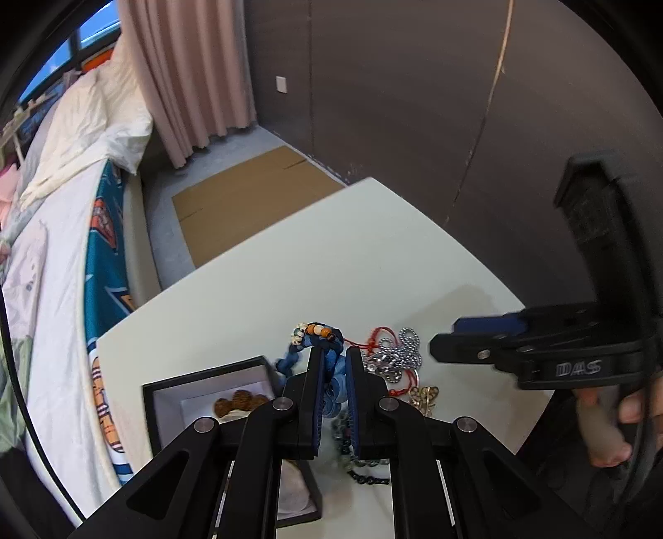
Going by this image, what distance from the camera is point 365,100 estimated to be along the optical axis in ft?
2.19

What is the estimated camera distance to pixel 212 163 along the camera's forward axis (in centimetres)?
118.4

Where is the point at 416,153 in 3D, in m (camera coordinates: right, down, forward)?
(0.245, -0.397, 0.650)

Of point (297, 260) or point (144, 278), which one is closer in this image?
point (297, 260)

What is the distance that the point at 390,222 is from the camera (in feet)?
0.98

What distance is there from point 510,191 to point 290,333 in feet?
1.91

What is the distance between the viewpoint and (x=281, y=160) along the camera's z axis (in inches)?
45.81

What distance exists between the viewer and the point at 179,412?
0.575 feet

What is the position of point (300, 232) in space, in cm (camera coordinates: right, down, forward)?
(-3.8, -6.5, 29.1)

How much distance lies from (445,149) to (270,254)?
0.57 metres

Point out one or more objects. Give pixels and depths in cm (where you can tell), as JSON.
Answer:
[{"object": "black jewelry box", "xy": [166, 390], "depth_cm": 15.5}, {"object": "tabletop", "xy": [315, 282], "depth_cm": 25.6}, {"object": "bed", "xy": [62, 232]}]

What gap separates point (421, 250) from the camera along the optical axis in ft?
0.91

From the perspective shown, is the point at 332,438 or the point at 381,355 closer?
the point at 332,438

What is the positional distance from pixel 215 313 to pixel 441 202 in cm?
68.4

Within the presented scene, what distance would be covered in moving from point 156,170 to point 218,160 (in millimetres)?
458

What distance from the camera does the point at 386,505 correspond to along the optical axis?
5.74 inches

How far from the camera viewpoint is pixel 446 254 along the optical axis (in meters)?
0.27

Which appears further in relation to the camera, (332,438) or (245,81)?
(245,81)
